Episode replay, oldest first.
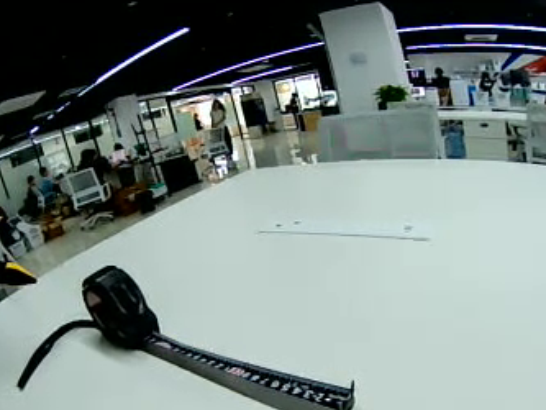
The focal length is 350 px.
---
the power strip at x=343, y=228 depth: 21.6 in
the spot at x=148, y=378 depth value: 10.9 in
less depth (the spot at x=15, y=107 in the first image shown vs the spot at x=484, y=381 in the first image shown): The spot at x=484, y=381 in the first image shown
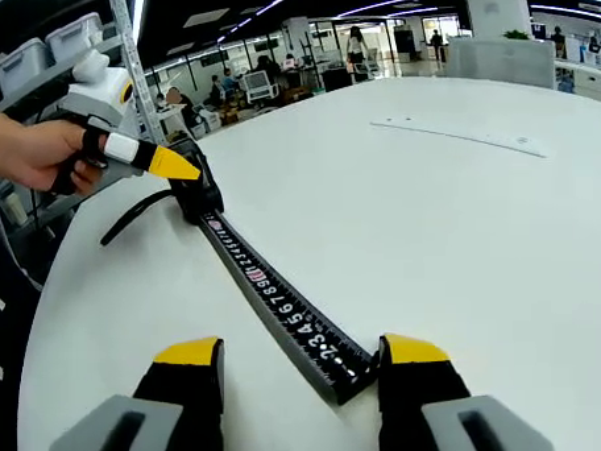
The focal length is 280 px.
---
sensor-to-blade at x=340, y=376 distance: 4.2 in
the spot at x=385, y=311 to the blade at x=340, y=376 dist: 2.0 in
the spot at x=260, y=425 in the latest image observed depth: 4.1 in
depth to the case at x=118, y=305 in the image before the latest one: 12.5 in
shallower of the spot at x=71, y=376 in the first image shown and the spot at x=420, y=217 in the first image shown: The spot at x=71, y=376 in the first image shown
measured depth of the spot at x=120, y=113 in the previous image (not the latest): 206.0 in
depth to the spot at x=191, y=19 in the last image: 150.7 in
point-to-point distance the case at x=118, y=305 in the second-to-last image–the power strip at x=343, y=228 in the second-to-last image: 14.2 in
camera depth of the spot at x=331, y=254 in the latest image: 7.7 in
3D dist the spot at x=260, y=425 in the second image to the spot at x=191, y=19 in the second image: 225.8 in
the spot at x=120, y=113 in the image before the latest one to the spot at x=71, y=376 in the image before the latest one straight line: 224.5 in
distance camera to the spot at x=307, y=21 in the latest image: 182.5 in
